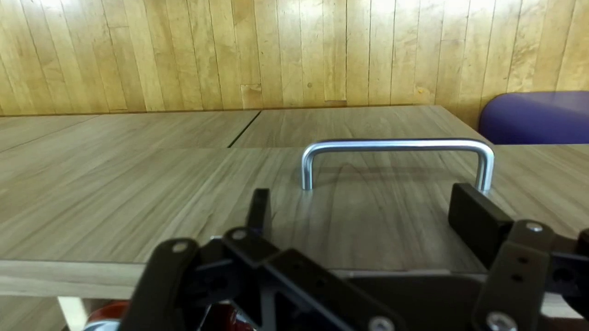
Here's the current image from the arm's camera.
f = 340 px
How far back from the lens is point [40, 100]? Give it in centimetres.
100.0 cm
Let me know the depth of point [505, 310]. Give it in centimetres.
7.4 cm
is point [448, 236] further away than 20 cm from cam
Yes or no?
No
